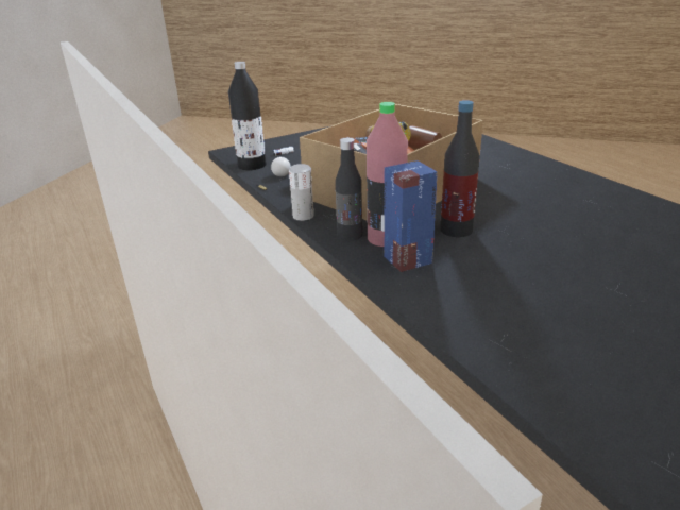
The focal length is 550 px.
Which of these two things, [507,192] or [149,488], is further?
[149,488]

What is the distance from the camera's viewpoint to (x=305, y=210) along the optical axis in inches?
53.80

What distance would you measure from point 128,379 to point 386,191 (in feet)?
5.17

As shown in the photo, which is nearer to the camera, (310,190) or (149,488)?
(310,190)

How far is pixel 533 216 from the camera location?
4.472ft

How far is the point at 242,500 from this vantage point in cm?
93.2

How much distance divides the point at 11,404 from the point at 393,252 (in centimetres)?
177.6

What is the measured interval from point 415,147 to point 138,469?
137.5 cm

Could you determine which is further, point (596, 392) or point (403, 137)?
point (403, 137)

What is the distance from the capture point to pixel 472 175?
1.21 metres

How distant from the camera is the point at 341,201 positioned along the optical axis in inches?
48.90

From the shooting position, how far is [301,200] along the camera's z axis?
1351 mm

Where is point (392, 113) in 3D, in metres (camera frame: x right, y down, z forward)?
(0.108, -0.291, 1.138)

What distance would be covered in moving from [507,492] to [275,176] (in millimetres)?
1464

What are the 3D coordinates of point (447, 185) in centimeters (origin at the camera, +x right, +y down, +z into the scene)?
(24.0, -15.5, 123.6)

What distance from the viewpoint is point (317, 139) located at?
1.47 m

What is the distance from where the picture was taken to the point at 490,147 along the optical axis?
5.949 feet
